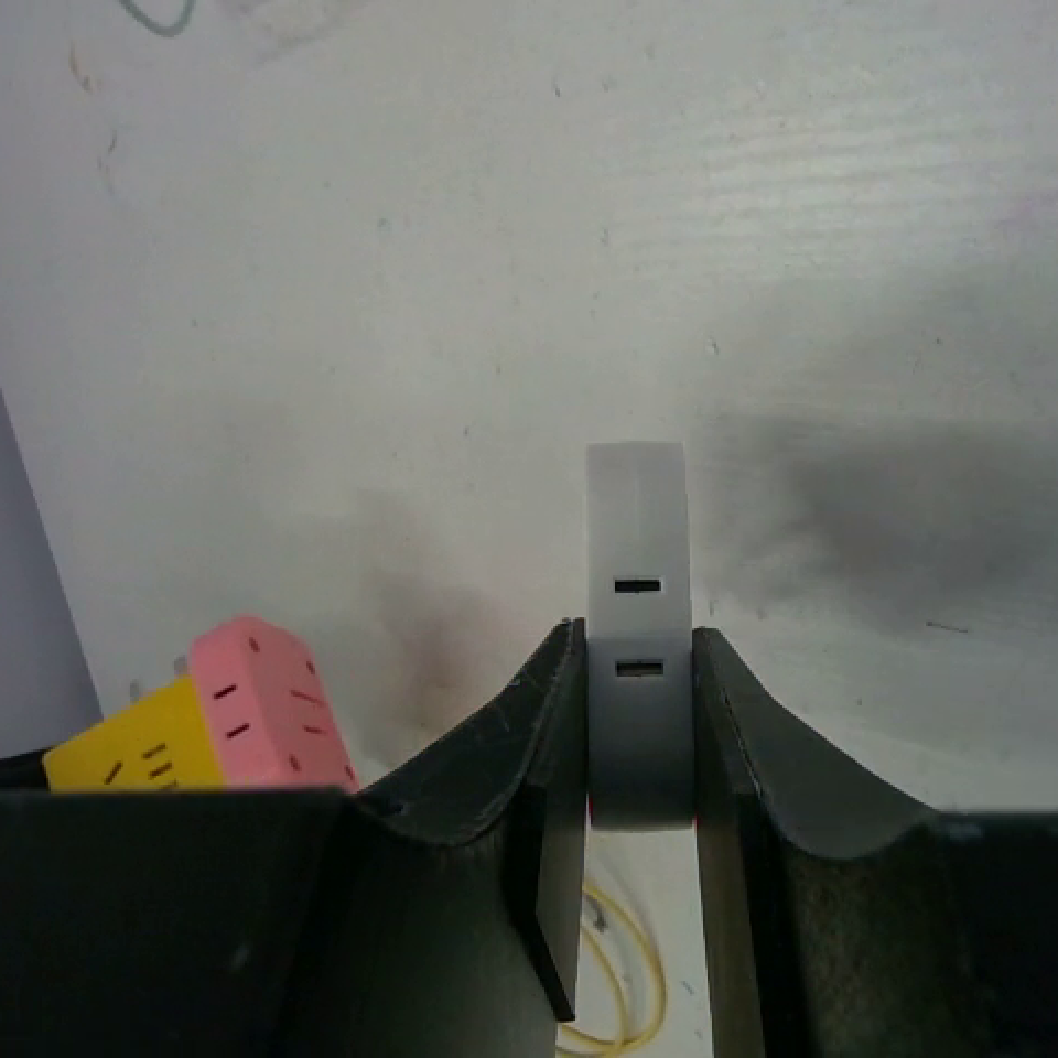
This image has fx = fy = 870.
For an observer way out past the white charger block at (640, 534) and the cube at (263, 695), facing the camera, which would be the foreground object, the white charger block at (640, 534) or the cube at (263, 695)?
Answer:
the cube
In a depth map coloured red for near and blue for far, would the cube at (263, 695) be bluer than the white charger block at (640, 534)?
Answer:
yes
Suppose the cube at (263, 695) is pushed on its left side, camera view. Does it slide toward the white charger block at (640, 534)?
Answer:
yes
